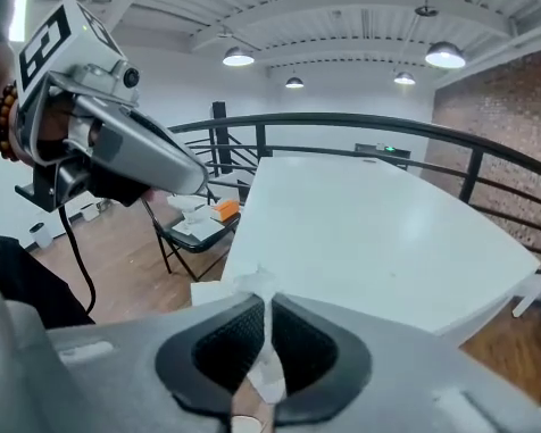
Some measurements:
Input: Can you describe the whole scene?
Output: A wide-angle view shows a bright indoor room with a white table, a dark curved railing behind it and round lamps hanging from a pale ceiling. A gripper's dark jaws are at the bottom, and on the left a hand wearing a beaded bracelet holds another grey device with a black-and-white marker on it. A brick wall is on the right, and a folding chair with papers and an orange item on it stands to the left of the table.
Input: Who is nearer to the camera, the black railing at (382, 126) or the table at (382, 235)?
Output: the table
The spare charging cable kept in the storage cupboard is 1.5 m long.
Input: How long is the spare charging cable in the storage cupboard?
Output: The spare charging cable is 1.5 m long.
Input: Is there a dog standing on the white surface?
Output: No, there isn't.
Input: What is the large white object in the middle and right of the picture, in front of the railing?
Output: It is a table with a smooth white top.
